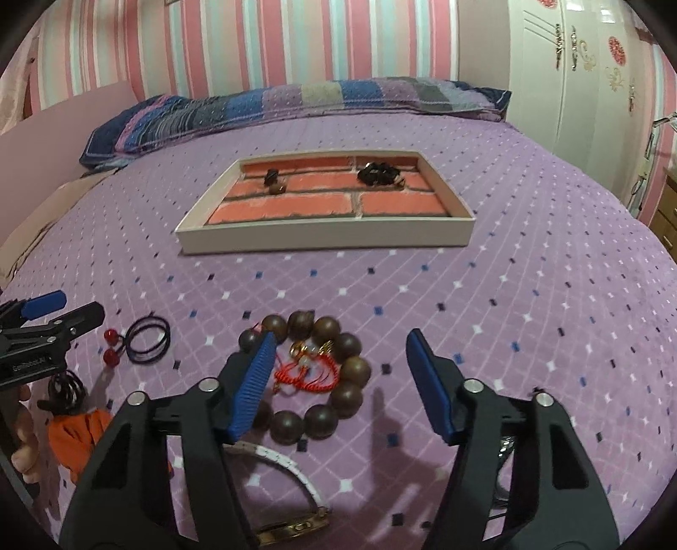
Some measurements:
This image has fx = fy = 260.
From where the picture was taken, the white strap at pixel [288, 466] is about 0.102 metres away.
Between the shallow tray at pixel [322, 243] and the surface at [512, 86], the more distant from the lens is the surface at [512, 86].
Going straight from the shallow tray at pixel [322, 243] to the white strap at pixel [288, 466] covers 0.205 metres.
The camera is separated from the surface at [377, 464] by 0.116 metres.
